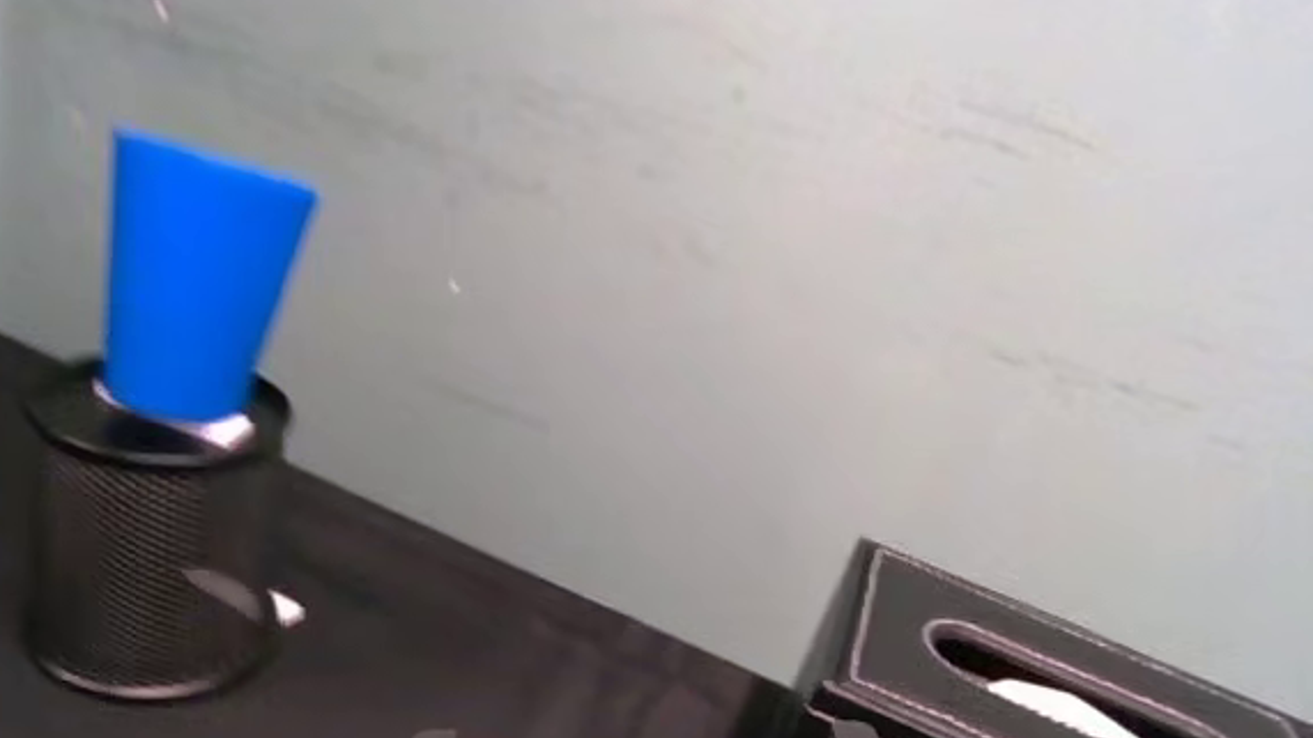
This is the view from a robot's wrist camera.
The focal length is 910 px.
The blue cup length? Tell me briefly.
Answer:
About 0.084 m.
